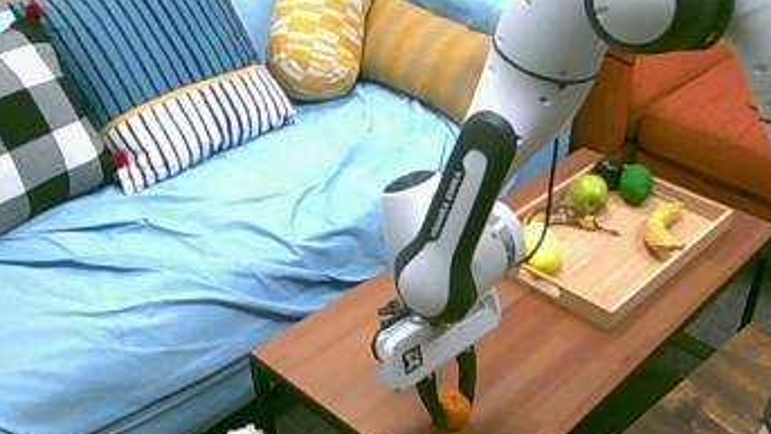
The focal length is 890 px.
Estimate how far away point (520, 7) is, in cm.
86.1
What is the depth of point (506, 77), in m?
0.886
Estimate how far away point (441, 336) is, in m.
1.150
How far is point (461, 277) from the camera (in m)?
0.952
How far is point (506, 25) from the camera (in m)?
0.884
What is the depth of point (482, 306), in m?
1.196
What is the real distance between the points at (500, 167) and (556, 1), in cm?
16.8
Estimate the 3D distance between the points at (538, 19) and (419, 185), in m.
0.276
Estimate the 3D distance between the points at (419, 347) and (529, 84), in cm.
39.7
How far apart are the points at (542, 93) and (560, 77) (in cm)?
2.3
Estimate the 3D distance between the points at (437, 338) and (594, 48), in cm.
44.6
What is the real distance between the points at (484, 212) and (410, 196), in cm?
15.8
